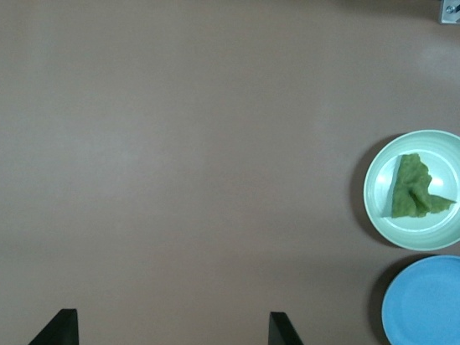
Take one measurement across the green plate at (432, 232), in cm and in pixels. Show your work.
Real size ~ 19.6 cm
Opposite edges: (411, 132), (411, 249)
Size in the image = 249 - 132 = 117 px
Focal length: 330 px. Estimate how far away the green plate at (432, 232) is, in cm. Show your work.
Depth = focal length * real size / size in the image = 330 * 19.6 / 117 = 55.3 cm
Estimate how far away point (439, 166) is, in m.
0.54
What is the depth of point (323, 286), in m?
0.57
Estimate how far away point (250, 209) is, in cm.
57.1
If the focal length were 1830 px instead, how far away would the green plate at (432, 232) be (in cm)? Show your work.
Depth = focal length * real size / size in the image = 1830 * 19.6 / 117 = 306.6 cm
